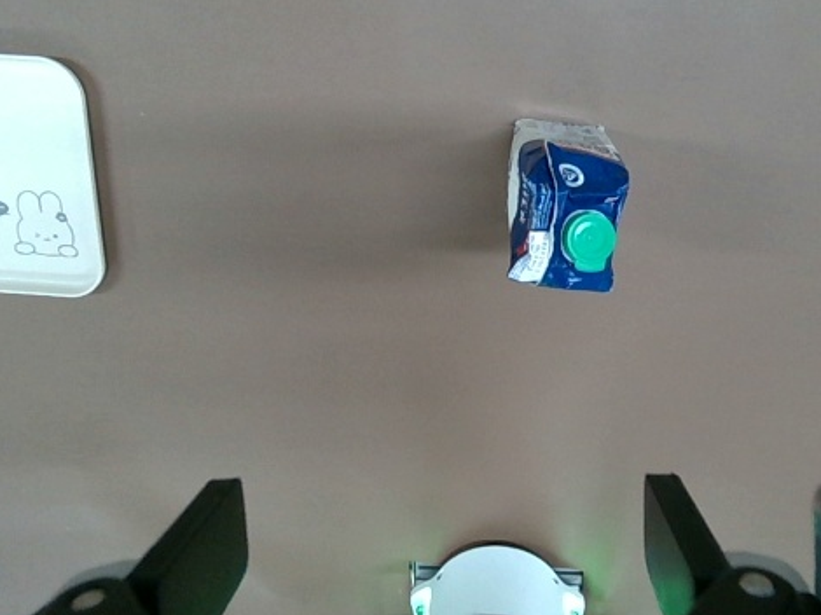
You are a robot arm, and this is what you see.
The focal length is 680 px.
Looking at the image, is the milk at (x=565, y=207) situated on the gripper's left or right?
Answer:
Right
Please report the distance between the lens and the milk at (x=565, y=207). In m, please.
Answer:
0.397 metres
